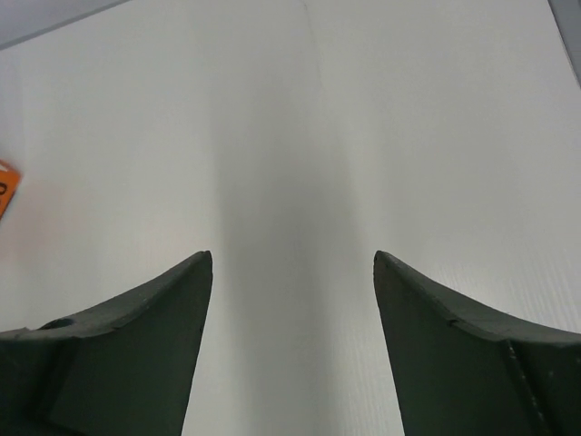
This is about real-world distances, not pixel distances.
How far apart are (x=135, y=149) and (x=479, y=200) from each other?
36.9cm

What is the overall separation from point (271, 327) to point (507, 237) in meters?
0.226

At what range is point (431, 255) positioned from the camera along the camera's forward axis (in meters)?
0.317

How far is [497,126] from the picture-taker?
32.1 centimetres

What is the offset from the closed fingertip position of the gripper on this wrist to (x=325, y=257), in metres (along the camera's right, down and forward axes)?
(0.031, 0.018, 0.190)

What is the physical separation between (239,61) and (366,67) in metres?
0.142

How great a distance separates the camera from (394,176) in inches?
13.23

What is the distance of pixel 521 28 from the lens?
1.083 ft

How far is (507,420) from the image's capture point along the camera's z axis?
0.203 ft

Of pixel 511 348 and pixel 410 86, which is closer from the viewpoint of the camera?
pixel 511 348

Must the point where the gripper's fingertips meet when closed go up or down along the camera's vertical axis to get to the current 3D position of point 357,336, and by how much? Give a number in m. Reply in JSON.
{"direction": "down", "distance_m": 0.088}

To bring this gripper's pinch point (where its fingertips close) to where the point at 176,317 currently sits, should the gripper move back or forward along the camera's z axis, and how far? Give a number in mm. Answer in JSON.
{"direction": "back", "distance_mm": 43}

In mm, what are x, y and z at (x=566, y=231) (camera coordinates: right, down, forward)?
(229, 9, 295)

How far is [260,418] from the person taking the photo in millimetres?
329

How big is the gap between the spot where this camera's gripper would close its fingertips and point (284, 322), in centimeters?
20.5

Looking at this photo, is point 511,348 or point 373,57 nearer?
point 511,348

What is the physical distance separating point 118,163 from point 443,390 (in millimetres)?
424

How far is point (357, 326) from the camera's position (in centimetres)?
32.3

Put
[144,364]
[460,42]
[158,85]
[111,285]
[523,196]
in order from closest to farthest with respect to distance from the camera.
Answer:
[144,364]
[523,196]
[460,42]
[111,285]
[158,85]

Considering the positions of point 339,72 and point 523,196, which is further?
point 339,72

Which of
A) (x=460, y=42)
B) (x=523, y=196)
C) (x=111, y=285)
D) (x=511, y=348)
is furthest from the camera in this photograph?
(x=111, y=285)

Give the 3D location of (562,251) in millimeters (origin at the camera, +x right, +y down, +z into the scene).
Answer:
(224, 26, 293)

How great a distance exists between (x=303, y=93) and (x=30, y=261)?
37.8 centimetres

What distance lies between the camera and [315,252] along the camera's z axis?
1.122 ft

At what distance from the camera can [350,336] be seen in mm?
322

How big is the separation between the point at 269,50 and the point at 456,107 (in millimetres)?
207

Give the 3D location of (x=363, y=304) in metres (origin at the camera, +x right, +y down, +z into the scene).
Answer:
(0.063, 0.077, 0.324)
